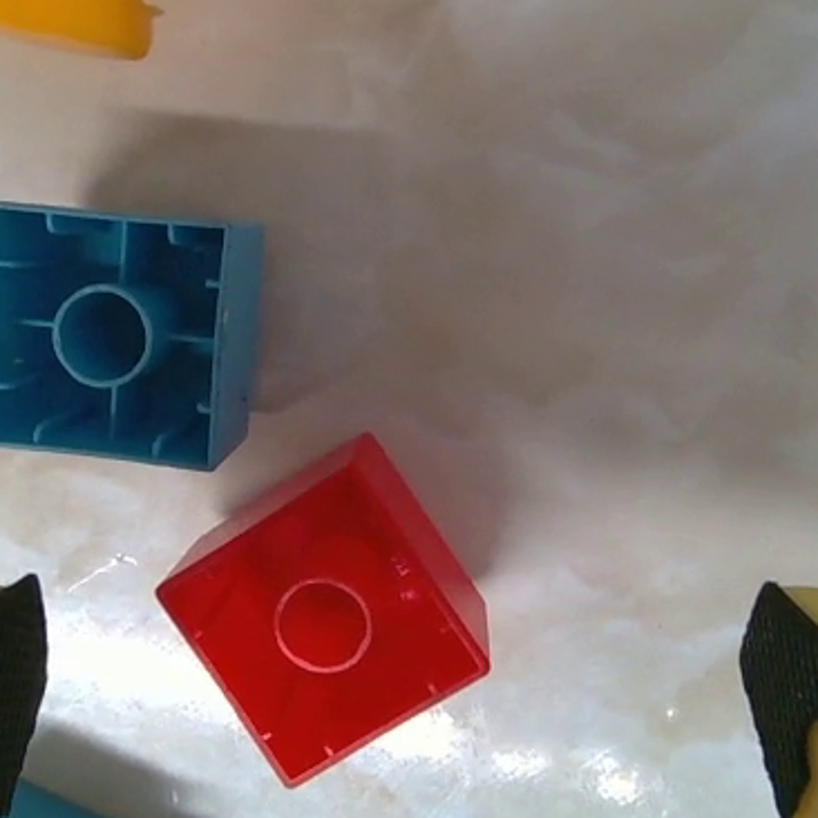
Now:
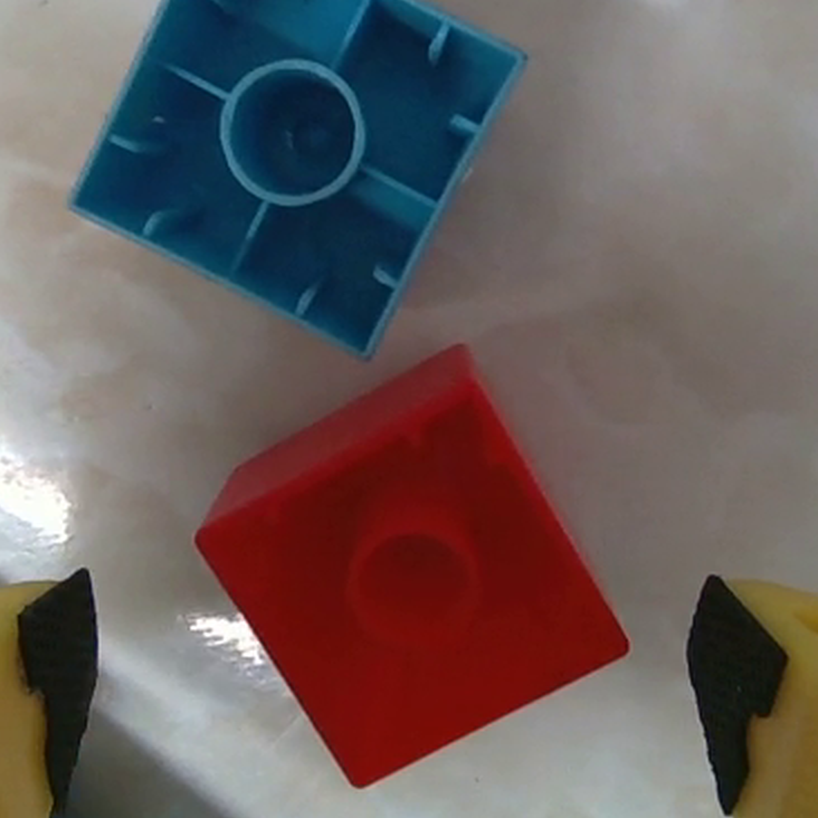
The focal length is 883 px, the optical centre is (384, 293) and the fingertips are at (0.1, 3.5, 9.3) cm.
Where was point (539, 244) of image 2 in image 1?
[349, 328]
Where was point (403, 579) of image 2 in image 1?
[313, 619]
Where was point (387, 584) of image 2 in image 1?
[304, 627]
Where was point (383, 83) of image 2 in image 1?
[182, 264]
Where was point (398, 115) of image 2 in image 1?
[192, 285]
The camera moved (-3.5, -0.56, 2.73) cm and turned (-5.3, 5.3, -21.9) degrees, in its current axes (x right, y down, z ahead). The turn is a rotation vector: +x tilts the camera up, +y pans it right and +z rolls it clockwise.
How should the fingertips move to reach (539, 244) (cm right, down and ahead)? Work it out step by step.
Match in image 1: (349, 328)
Lens distortion: small
With the camera's turn undone = (349, 328) rotated by (5.3, -5.3, 21.9) degrees = (273, 217)
Shift in x = 273 - 539 = -266 px
Pixels from centre = 273 - 384 = -111 px
Depth = (focal length * move right - pixels from centre * move ahead) / shift = (883 * (-3.5) - (-111) * 2.73) / (-266) = (-3090.5 - (-303.03)) / (-266) = -2787.47 / (-266) = 10.5 cm
Right of the camera = (x - centre x) * depth / focal length = (539 - 384) * 10.5 / 883 = 1.8 cm
Down from the camera = (y - centre y) * depth / focal length = (244 - 293) * 10.5 / 883 = -0.6 cm
From the fingertips = (right, down, depth) - fingertips = (1.8, -0.6, 10.5) - (0.1, 3.5, 9.3) = (1.7, -4.1, 1.2) cm
If I closed now, would that point be between the fingertips? no
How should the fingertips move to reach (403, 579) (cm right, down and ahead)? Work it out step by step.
Match in image 1: (313, 619)
Lens distortion: small
With the camera's turn undone = (313, 619) rotated by (5.3, -5.3, 21.9) degrees = (134, 471)
Shift in x = 134 - 403 = -269 px
Pixels from centre = 134 - 384 = -250 px
Depth = (focal length * move right - pixels from centre * move ahead) / shift = (883 * (-3.5) - (-250) * 2.73) / (-269) = (-3090.5 - (-682.5)) / (-269) = -2408 / (-269) = 9.0 cm
Right of the camera = (x - centre x) * depth / focal length = (403 - 384) * 9.0 / 883 = 0.2 cm
Down from the camera = (y - centre y) * depth / focal length = (579 - 293) * 9.0 / 883 = 2.9 cm
From the fingertips = (right, down, depth) - fingertips = (0.2, 2.9, 9.0) - (0.1, 3.5, 9.3) = (0.1, -0.6, -0.3) cm
If I closed now, would that point be between the fingertips? yes
